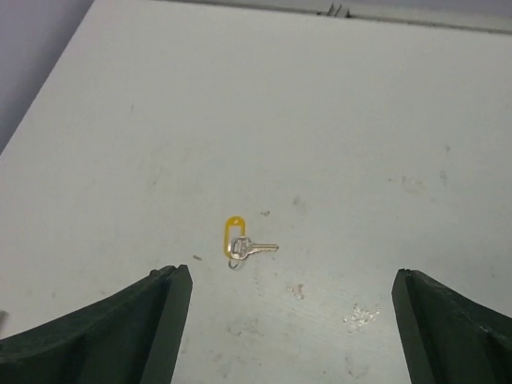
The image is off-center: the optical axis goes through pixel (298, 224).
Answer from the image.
- How far is the pale-tagged key from the fingertips along the camera's axes (x right, y down, z forward)? Express x, y, z in inches as the signed offset from the fingertips to it.
= (-2.2, 0.3, 11.8)
- vector from the fingertips to the yellow tag, camera axes (x right, y down, z forward), in inches?
= (-2.7, -0.8, 12.3)
